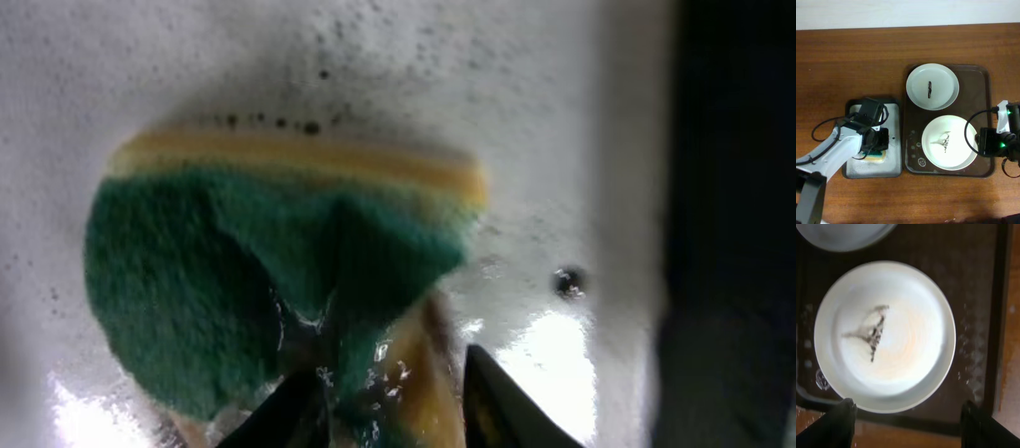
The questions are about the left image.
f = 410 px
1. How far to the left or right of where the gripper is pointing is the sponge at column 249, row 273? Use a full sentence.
The sideways correction needed to align the end effector with the sponge at column 249, row 273 is 29 mm to the left.
